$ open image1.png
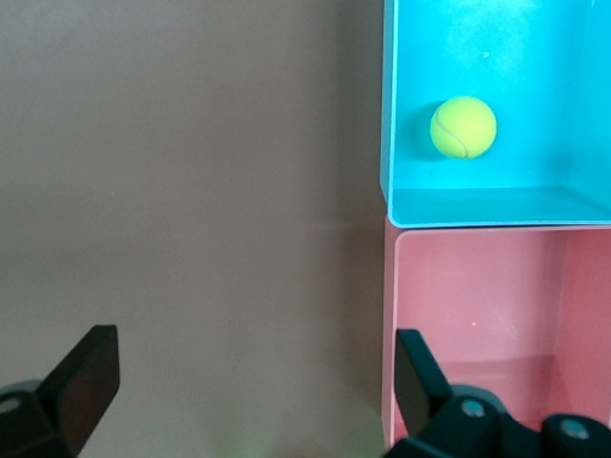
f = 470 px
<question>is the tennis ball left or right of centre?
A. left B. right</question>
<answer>B.</answer>
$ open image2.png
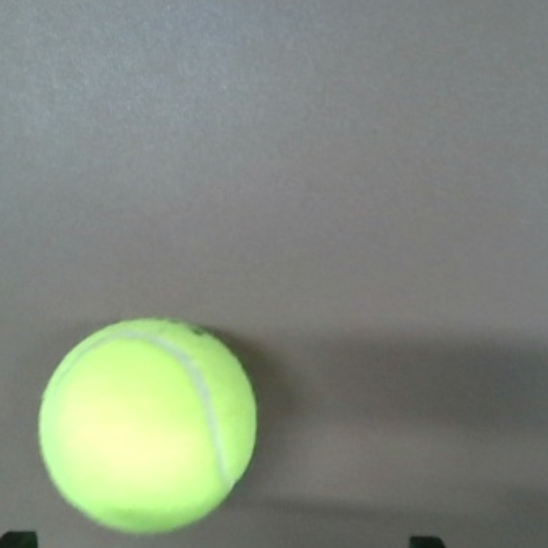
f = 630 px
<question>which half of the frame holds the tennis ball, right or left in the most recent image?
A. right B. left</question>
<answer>B.</answer>
